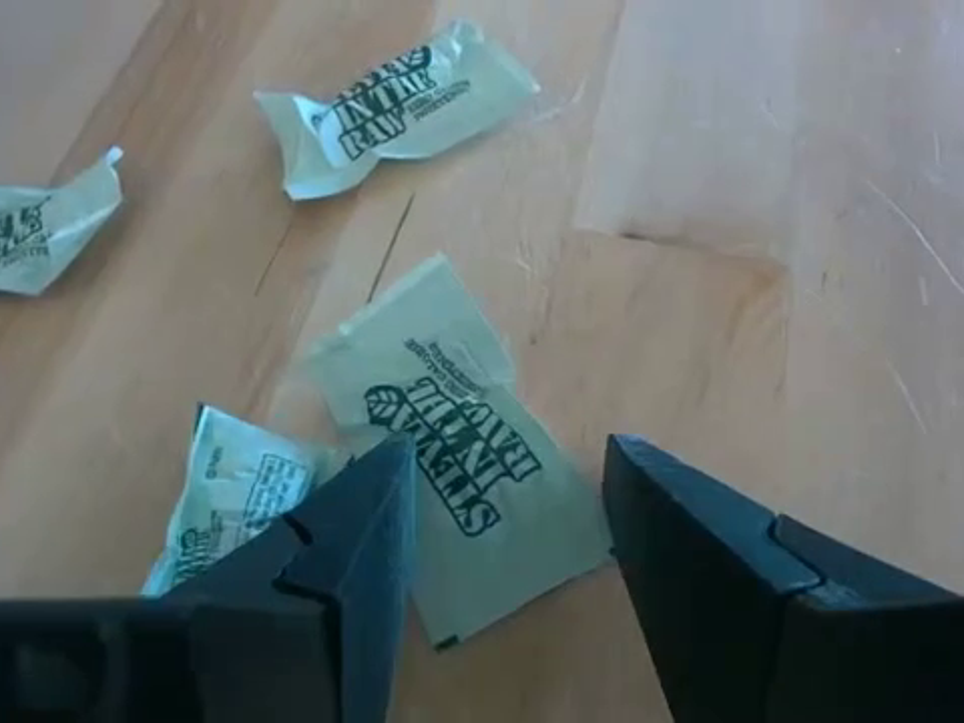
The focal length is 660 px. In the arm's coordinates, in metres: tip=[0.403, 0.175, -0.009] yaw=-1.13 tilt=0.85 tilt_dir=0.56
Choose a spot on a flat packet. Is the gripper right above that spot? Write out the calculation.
Flat packet: at (426, 392)
Spot straight below the gripper: (527, 468)
Offset right in the picture ≈ -0.017 m
Offset up in the picture ≈ 0.013 m
Picture right, in the arm's axes = (cos(yaw), sin(yaw)) = (cos(-1.13), sin(-1.13)) = (0.427, -0.904)
Picture up, in the arm's axes = (-sin(yaw), cos(yaw)) = (0.904, 0.427)
Move = offset right × picture right + offset up × picture up = -0.017 × (0.427, -0.904) + 0.013 × (0.904, 0.427) = (0.004, 0.021) m
New position = tip + move = (0.403, 0.175) + (0.004, 0.021) = (0.407, 0.196) m
Distance to move = √(0.004² + 0.021²) = 0.021 m
Lined up (within 0.02 m)? 0.021 ≥ 0.02, so no
